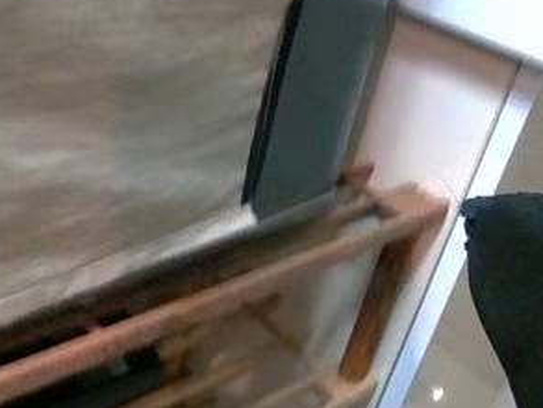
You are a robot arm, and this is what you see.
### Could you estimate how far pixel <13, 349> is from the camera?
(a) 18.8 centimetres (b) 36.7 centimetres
b

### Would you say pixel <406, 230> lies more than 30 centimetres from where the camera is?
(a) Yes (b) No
a

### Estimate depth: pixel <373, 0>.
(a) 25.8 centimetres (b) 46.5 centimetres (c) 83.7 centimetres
b

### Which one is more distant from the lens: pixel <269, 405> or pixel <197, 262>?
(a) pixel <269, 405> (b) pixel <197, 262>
a

